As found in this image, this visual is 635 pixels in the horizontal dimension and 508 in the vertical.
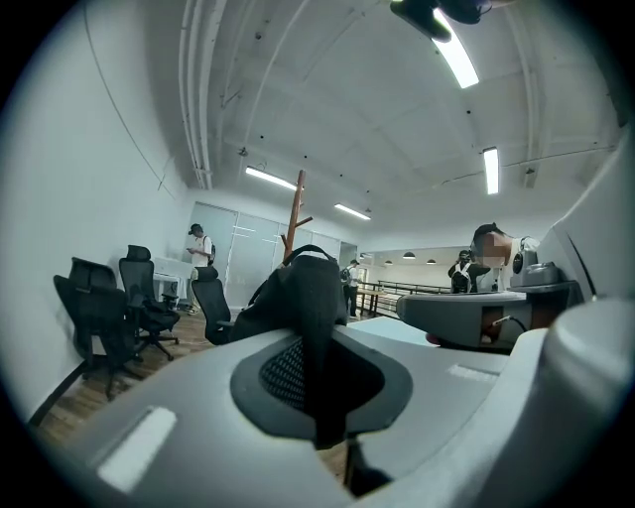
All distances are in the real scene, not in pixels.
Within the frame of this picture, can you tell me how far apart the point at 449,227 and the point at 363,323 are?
3.868 m

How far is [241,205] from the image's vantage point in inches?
131.48

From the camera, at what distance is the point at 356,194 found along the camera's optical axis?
411.4 centimetres

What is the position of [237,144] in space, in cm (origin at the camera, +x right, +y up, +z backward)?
(-157.1, 216.3, -240.7)

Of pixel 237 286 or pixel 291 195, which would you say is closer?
pixel 237 286

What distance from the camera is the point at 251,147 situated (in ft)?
8.394

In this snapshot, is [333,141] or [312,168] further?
[312,168]

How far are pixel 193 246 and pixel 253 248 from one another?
1.363 meters

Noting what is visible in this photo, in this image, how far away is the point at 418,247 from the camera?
3.864 meters

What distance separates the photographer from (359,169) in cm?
326.9

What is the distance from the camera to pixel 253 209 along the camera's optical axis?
11.484 ft

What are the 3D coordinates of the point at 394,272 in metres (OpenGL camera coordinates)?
(2.999, -0.772, -5.348)

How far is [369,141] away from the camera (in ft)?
7.922

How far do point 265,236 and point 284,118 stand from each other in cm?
262.9

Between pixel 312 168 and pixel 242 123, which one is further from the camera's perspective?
pixel 312 168

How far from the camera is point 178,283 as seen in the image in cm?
182.0

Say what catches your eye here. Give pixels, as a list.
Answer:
- cap (488,230)

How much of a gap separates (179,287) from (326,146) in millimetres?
3758
